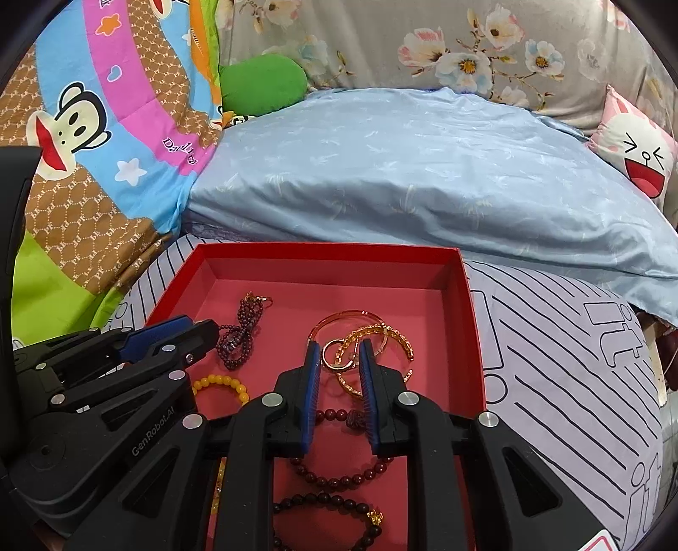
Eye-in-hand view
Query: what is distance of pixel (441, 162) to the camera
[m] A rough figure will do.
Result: 0.33 metres
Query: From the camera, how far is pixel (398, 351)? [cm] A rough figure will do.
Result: 19 centimetres
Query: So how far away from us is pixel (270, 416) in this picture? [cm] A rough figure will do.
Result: 7 centimetres
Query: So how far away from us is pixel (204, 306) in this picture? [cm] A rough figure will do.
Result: 24 centimetres
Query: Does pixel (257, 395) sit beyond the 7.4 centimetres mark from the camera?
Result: yep
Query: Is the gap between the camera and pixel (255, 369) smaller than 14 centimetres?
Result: nope
